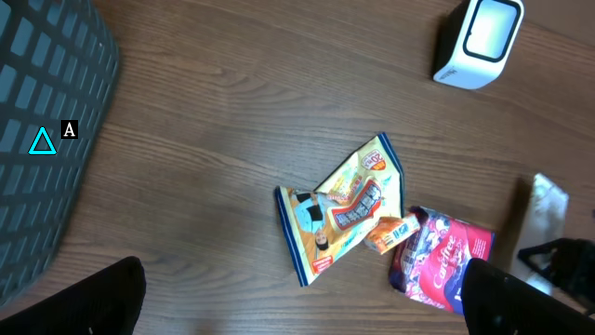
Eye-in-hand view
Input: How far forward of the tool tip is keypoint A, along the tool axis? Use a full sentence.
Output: To be level with keypoint A, the gripper must still advance 0.199 m.
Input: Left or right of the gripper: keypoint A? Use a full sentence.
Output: In this image, keypoint A sits on the gripper's left.
